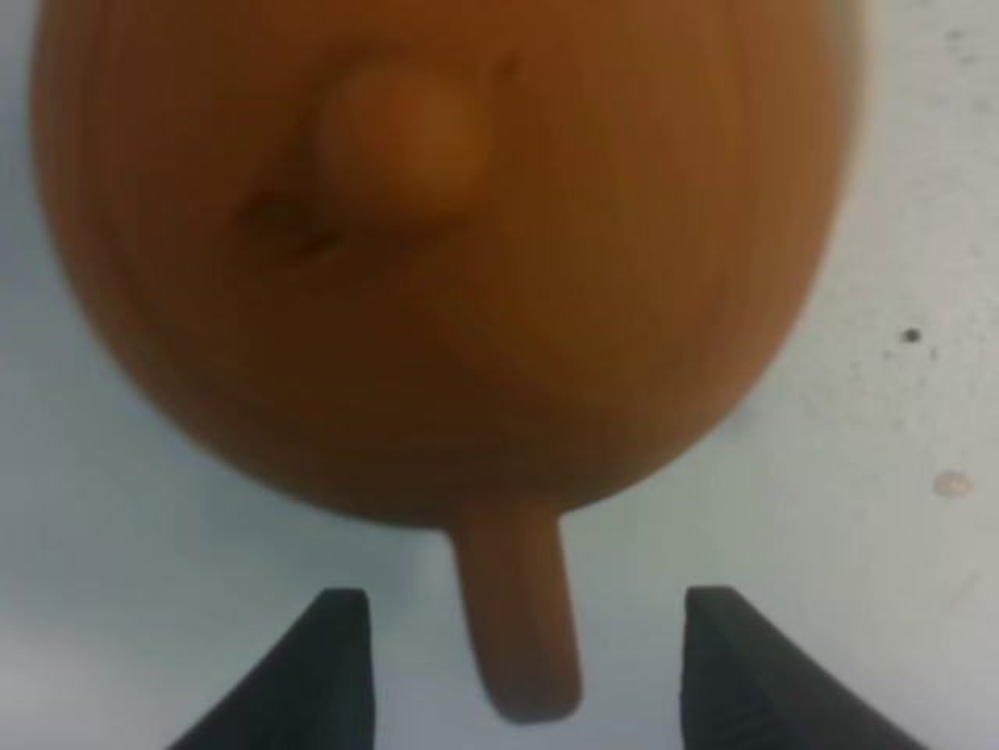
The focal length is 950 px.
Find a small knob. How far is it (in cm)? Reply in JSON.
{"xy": [403, 128], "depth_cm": 8.1}
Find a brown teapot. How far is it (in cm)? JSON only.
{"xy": [448, 261], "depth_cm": 8.6}
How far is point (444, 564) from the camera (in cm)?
17.7
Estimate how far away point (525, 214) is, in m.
0.086
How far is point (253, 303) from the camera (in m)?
0.091
